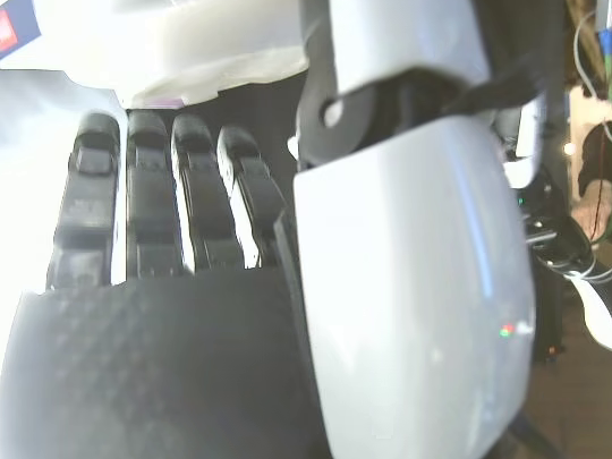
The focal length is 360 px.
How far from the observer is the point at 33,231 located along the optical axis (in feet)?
1.469

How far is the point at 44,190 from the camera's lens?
18.52 inches

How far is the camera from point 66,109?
1.695ft

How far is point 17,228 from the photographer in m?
0.435

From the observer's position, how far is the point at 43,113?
492 mm

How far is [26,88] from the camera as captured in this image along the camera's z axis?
0.484m

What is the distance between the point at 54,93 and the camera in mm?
510

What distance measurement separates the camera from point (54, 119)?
0.501 metres
